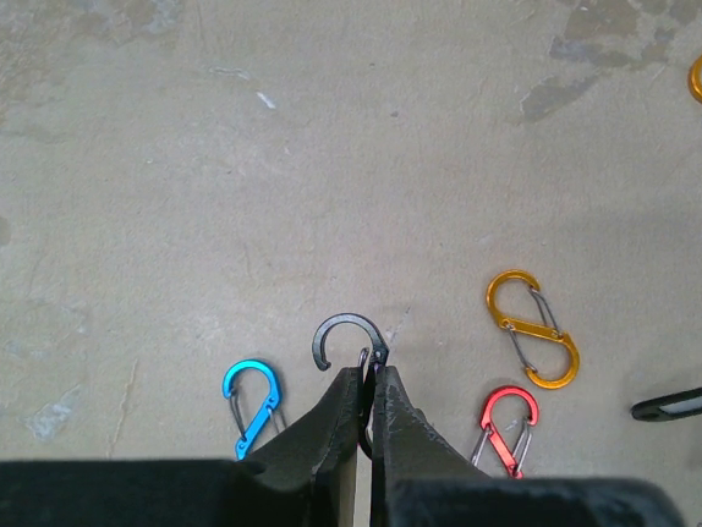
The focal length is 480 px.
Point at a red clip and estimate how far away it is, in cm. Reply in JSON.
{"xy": [516, 473], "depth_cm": 3.2}
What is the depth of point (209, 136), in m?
0.20
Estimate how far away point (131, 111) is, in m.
0.20
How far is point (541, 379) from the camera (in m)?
0.19
